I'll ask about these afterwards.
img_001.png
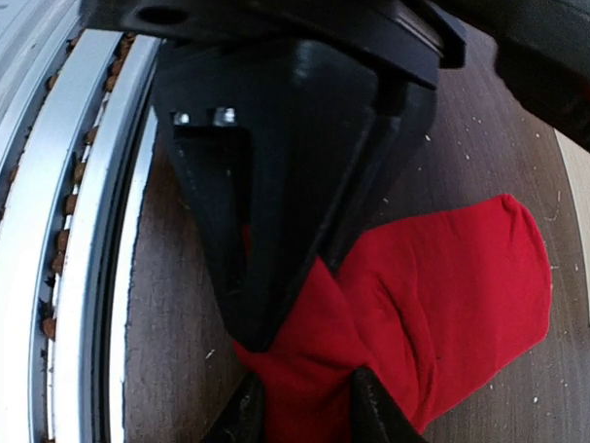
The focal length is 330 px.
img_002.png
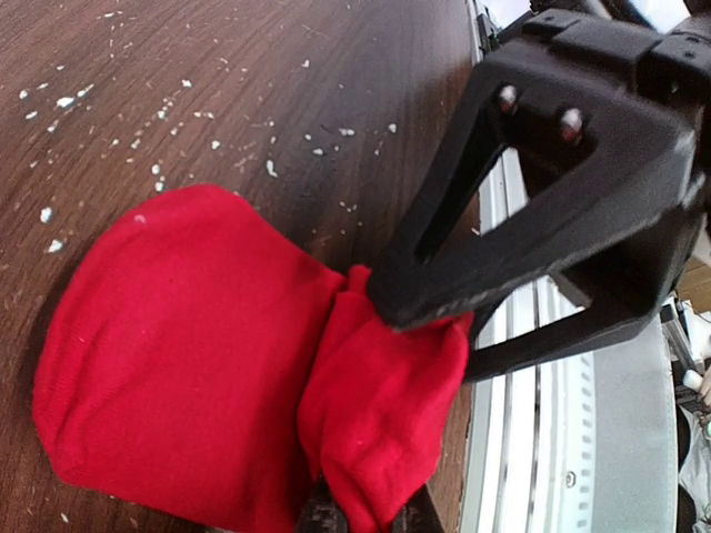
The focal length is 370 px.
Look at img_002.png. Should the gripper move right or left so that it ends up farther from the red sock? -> right
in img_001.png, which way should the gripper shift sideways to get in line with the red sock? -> right
